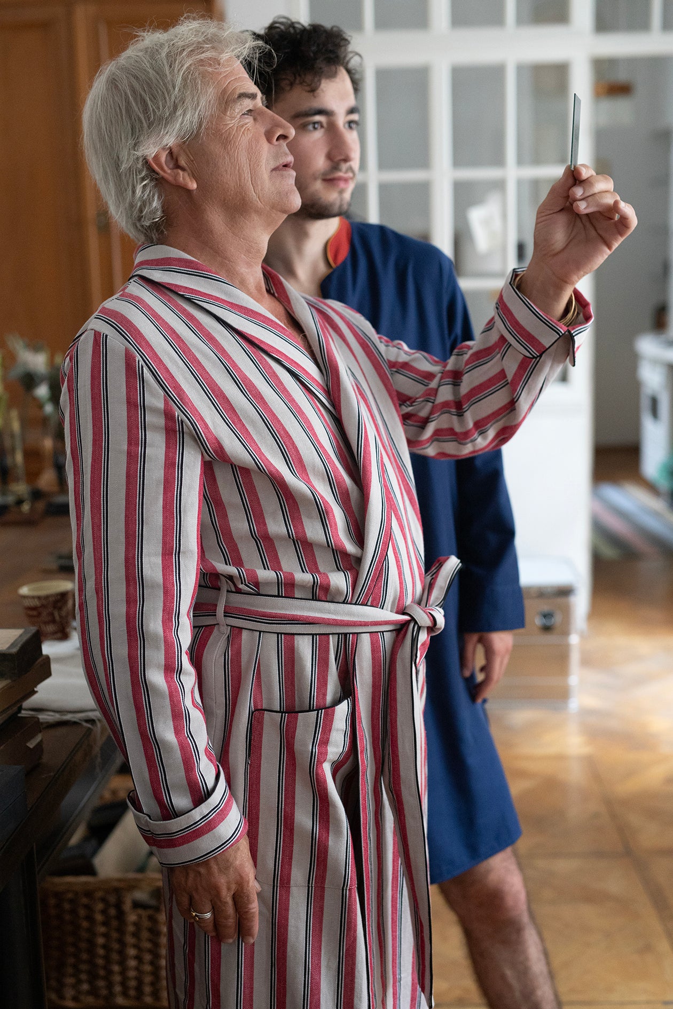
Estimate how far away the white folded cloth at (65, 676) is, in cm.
133.2
